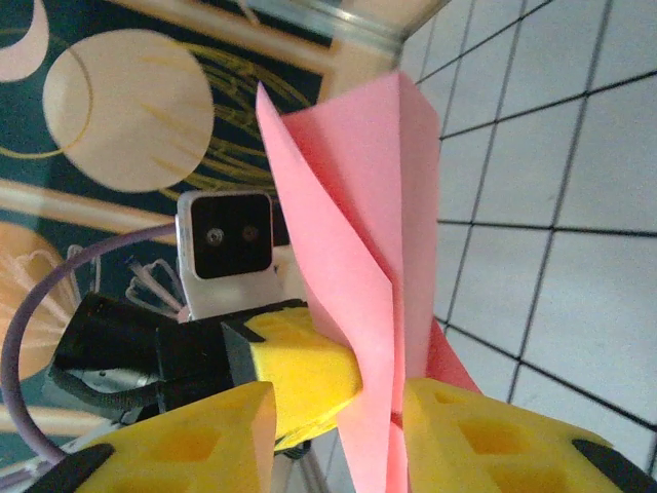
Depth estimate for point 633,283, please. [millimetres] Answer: I'd estimate 231 millimetres.
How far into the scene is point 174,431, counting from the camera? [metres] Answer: Depth: 0.071 metres.
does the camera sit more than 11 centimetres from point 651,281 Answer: Yes
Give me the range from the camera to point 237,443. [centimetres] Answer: Close to 6.4 centimetres.
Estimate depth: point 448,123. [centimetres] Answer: It's roughly 47.5 centimetres from the lens.
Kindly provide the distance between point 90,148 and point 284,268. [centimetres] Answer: roughly 36.9 centimetres
